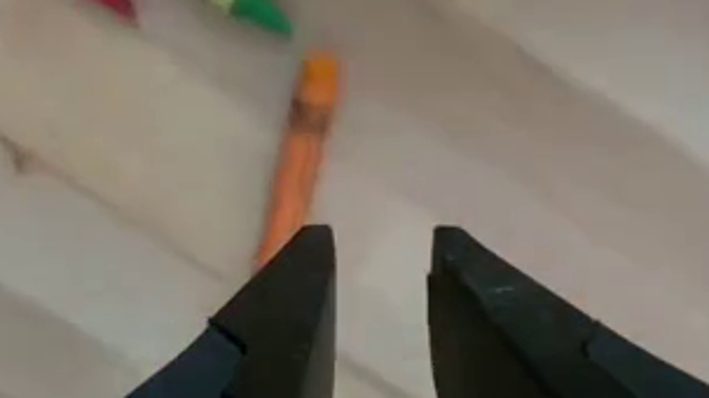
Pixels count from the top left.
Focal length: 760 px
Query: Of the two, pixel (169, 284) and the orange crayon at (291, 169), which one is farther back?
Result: Pixel (169, 284) is further.
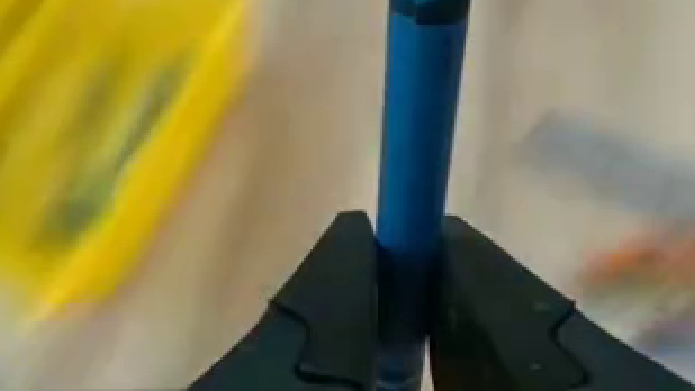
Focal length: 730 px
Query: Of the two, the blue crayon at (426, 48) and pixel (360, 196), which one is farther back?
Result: Pixel (360, 196) is further.
